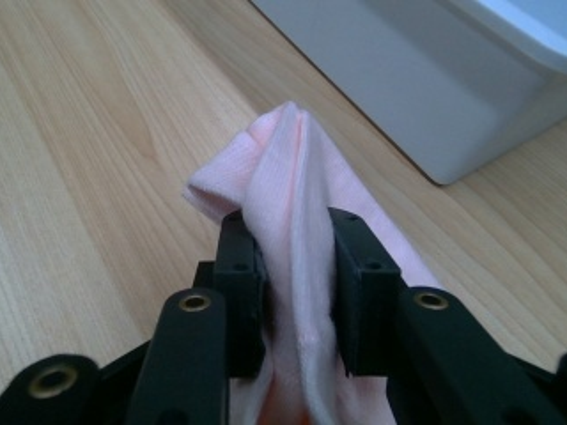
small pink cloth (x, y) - (300, 177)
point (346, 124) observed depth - 0.206m.
